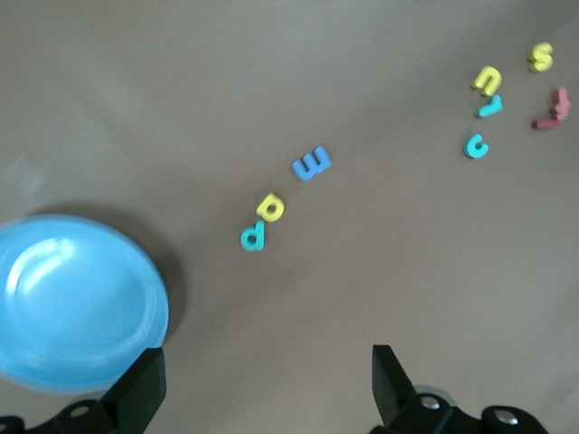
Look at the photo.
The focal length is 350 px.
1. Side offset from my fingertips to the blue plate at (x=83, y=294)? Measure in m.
left by 0.215 m
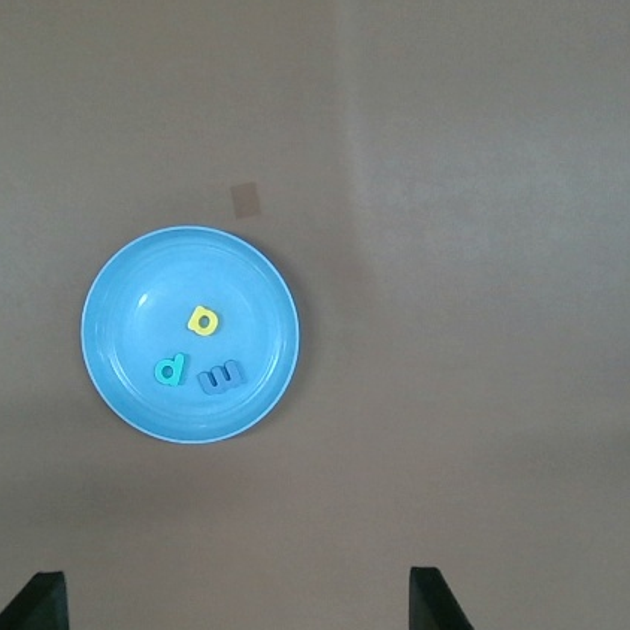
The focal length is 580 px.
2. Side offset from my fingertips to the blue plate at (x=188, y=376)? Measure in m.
left by 0.075 m
